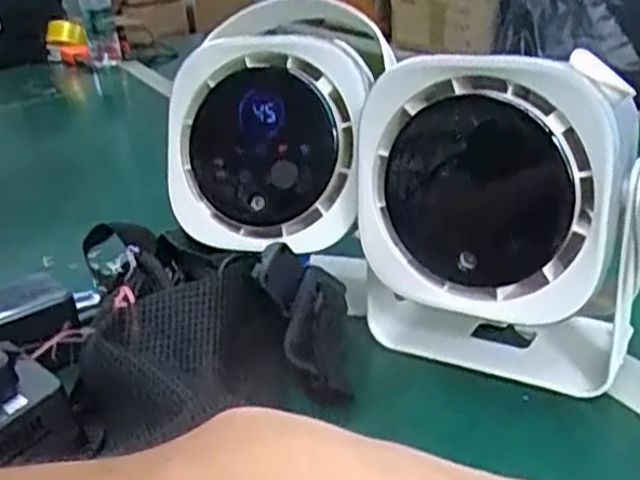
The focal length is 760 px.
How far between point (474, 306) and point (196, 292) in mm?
166

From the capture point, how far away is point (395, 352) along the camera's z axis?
0.503 meters

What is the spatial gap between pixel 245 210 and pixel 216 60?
102 millimetres

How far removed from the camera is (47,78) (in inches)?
52.82

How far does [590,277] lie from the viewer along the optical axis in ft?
1.319

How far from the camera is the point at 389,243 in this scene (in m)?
0.462

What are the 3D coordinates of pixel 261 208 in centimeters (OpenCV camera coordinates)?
(-4.1, -2.2, 52.5)

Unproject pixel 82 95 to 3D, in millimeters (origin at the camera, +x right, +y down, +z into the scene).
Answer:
(-451, -274, 1436)

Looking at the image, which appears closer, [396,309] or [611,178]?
[611,178]

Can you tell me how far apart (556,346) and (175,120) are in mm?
347

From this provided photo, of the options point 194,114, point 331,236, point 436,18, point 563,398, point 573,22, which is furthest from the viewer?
point 436,18

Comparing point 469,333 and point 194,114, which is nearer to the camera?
point 469,333

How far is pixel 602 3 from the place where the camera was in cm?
110.9

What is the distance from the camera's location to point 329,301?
0.488 meters

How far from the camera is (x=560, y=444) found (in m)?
0.446

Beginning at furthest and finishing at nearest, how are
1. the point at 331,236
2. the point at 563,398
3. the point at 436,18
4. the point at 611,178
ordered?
1. the point at 436,18
2. the point at 331,236
3. the point at 563,398
4. the point at 611,178

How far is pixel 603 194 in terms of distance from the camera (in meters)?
0.382

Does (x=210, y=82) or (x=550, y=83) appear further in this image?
(x=210, y=82)

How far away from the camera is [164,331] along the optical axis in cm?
45.2

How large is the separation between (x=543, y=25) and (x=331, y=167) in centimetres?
77.9

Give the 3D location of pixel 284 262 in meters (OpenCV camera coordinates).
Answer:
(-0.023, 0.014, 0.487)

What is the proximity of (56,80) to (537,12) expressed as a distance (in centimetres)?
81.6

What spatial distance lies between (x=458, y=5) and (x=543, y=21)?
0.251 m
